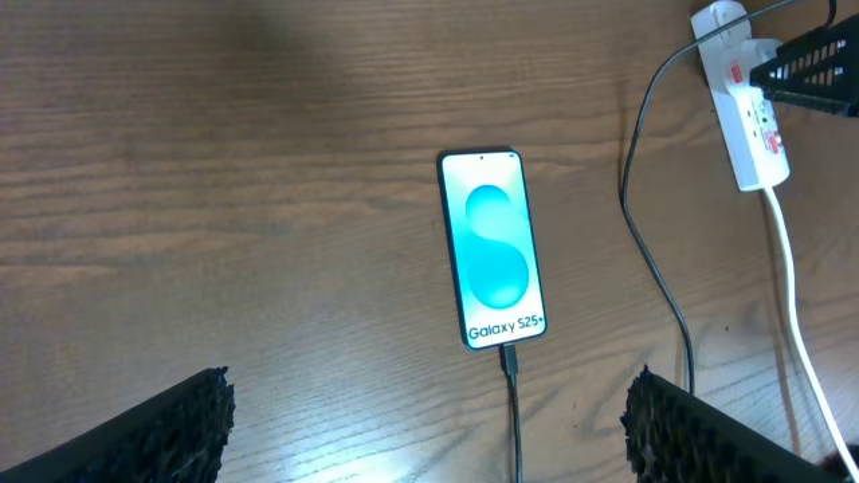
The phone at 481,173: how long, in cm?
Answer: 16 cm
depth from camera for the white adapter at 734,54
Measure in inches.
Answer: 17 in
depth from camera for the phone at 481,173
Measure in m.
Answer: 0.36 m
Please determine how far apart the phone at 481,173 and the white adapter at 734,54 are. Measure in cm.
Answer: 31 cm
